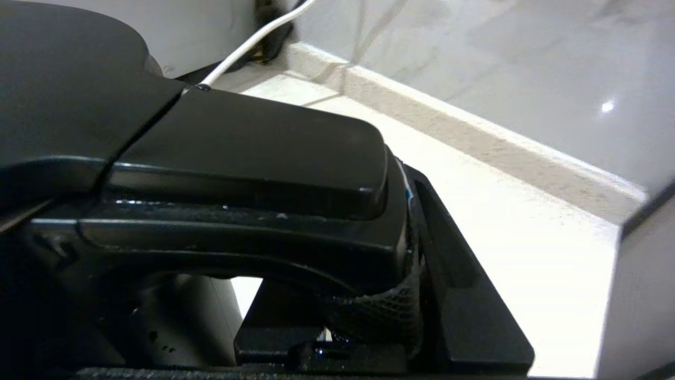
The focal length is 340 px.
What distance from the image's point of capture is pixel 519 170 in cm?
41.1

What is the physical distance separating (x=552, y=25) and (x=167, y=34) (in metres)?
0.42

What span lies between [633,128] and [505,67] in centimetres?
13.8

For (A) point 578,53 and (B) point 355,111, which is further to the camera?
(B) point 355,111

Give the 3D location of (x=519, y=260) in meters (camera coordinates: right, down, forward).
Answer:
(0.174, 0.065, 0.329)

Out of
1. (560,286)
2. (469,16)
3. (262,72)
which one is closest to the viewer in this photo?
(560,286)

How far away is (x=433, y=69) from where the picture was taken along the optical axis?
0.43 m

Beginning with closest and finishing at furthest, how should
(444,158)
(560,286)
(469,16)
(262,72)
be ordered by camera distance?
1. (560,286)
2. (469,16)
3. (444,158)
4. (262,72)

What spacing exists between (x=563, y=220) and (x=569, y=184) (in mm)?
44

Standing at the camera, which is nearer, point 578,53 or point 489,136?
point 578,53

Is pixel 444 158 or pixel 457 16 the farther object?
pixel 444 158

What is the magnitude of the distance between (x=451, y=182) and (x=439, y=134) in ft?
0.27

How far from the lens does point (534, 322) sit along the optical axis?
0.930 feet

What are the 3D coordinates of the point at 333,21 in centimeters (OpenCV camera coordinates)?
(-1.0, -23.6, 46.5)

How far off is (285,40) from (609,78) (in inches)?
16.07

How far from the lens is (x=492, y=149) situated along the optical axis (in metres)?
0.42

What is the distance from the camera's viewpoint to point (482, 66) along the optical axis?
0.39 metres

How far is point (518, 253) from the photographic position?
13.20 inches

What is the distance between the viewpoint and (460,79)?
41.4 centimetres

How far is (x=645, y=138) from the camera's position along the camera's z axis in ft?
1.09

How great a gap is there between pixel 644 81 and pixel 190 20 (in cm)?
48.4

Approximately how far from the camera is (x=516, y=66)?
369 mm

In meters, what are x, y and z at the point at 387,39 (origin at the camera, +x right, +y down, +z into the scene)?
(0.062, -0.199, 0.436)
